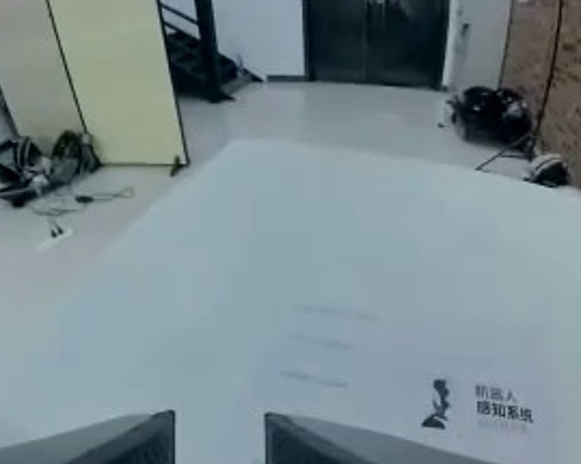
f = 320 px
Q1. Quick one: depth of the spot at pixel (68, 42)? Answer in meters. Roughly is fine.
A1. 1.8 m.

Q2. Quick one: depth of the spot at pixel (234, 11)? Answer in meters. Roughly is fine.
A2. 4.4 m.

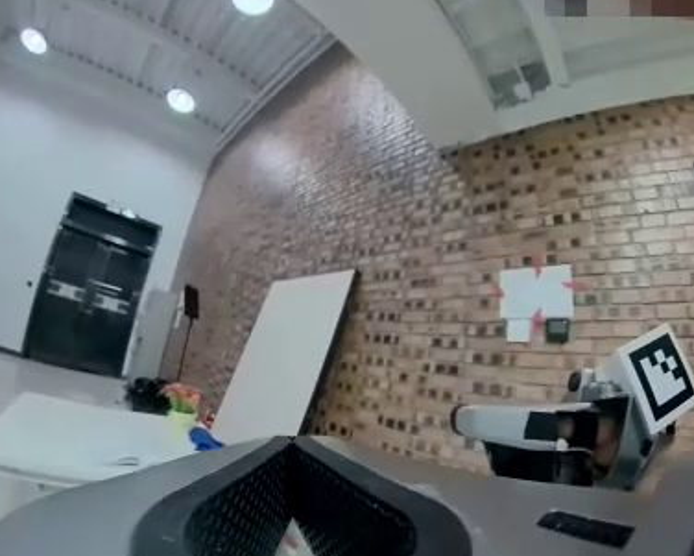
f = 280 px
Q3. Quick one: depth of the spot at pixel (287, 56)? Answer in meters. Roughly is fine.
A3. 4.2 m.

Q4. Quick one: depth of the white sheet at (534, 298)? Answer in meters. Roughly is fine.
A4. 1.1 m.

